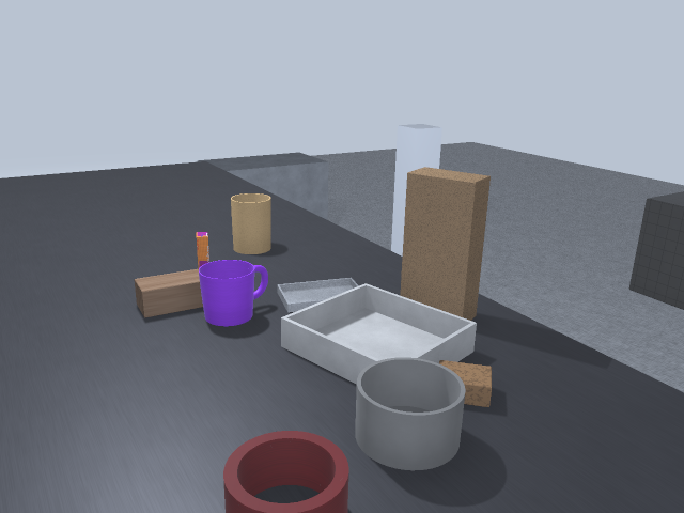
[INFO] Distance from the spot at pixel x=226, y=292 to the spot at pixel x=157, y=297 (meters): 0.108m
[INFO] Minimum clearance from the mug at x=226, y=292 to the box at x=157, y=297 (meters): 0.010m
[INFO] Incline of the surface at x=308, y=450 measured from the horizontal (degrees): 90 degrees
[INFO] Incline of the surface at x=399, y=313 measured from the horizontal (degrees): 89 degrees
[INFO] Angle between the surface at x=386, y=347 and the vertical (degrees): 90 degrees
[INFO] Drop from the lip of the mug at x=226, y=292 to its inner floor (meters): 0.066m
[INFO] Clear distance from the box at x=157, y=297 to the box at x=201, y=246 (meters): 0.096m
